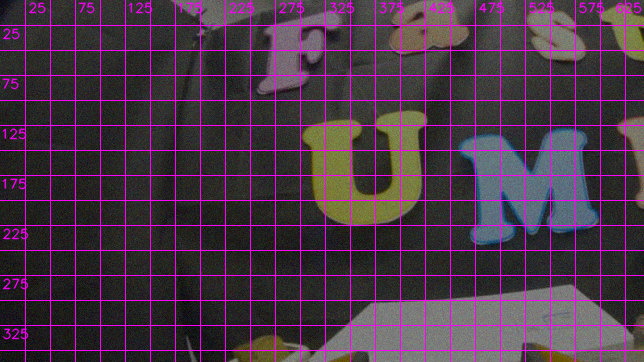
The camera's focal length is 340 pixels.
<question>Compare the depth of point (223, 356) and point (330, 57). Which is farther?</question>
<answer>Point (330, 57)</answer>
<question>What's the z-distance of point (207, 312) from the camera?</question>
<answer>95.1 cm</answer>
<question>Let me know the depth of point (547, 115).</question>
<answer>78.5 cm</answer>
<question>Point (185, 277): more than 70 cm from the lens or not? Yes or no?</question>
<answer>Yes</answer>
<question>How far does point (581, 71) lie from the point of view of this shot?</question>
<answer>76.5 cm</answer>
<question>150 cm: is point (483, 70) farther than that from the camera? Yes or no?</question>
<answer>No</answer>
